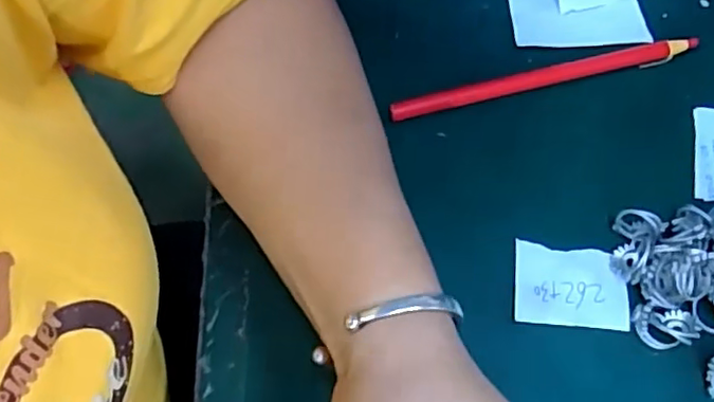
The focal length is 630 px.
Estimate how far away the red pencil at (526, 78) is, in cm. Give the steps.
Edges: (389, 111), (698, 42)
Actual size parallel to the image plane ~ 16.3 cm
Size in the image = sqrt((698 - 389)**2 + (111 - 42)**2) = 317 px
Depth = focal length * actual size / size in the image = 630 * 16.3 / 317 = 32.4 cm
